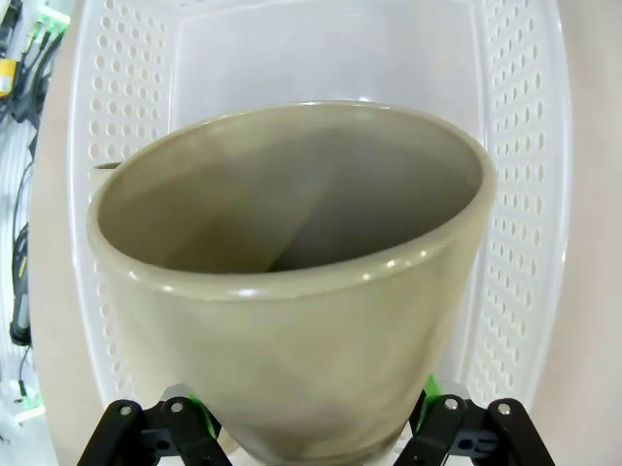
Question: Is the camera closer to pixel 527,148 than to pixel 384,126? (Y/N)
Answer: N

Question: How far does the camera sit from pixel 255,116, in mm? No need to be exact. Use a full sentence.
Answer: The estimated depth of pixel 255,116 from the camera is 111 millimeters.

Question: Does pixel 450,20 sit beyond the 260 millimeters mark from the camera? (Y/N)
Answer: N

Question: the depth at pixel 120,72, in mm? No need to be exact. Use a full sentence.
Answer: The camera is separated from pixel 120,72 by 160 millimeters.

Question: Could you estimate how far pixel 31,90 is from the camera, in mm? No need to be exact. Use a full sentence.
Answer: In this image, the depth of pixel 31,90 is roughly 415 millimeters.

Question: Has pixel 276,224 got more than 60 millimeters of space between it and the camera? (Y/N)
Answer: Y

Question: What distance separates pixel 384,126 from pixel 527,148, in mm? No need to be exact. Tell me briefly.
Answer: Straight-line distance, pixel 384,126 to pixel 527,148: 71 millimeters.

